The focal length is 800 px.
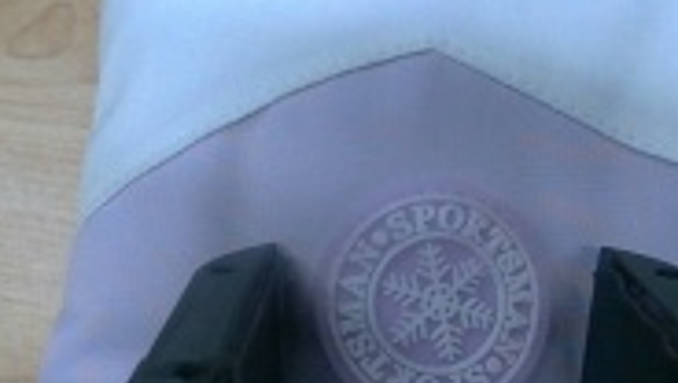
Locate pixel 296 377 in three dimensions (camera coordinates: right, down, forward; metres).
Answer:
(-0.005, 0.022, 0.091)

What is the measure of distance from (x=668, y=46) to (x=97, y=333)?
78mm

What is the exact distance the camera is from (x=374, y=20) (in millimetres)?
111

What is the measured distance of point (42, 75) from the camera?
0.505 feet

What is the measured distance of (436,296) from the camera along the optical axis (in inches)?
3.53

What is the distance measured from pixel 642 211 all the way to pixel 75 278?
6.8 centimetres

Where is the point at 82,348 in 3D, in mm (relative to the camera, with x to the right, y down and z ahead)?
(-31, 19, 95)

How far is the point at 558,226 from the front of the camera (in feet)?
0.303

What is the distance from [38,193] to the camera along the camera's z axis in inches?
5.55

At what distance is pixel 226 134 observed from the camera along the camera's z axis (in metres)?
0.095

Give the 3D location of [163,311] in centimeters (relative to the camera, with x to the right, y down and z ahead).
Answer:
(-2.1, 1.4, 9.4)

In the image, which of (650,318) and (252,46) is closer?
(650,318)

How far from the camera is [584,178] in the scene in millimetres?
93

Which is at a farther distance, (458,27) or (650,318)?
(458,27)

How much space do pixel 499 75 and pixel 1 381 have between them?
8.9cm

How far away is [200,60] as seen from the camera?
102mm

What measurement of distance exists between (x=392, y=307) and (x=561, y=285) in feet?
0.066

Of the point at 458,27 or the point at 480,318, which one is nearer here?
the point at 480,318

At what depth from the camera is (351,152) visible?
94 millimetres

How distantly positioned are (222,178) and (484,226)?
0.101 ft
